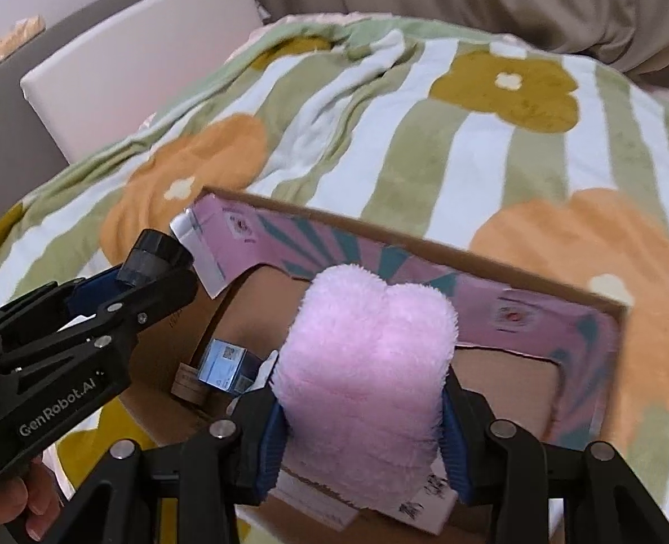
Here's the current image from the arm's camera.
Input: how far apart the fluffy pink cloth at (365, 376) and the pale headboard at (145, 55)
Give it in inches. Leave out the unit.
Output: 34.0
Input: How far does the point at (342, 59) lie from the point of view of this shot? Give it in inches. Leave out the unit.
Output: 21.9
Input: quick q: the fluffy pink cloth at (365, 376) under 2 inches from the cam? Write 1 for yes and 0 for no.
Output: 0
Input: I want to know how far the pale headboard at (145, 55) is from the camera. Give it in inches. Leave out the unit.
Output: 23.7
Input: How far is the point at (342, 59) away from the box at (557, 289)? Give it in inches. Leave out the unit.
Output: 22.8
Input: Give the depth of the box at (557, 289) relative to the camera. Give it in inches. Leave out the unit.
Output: 6.0
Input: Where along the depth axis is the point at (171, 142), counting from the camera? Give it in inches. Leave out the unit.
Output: 19.6
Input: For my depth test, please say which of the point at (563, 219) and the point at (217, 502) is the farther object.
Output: point at (563, 219)
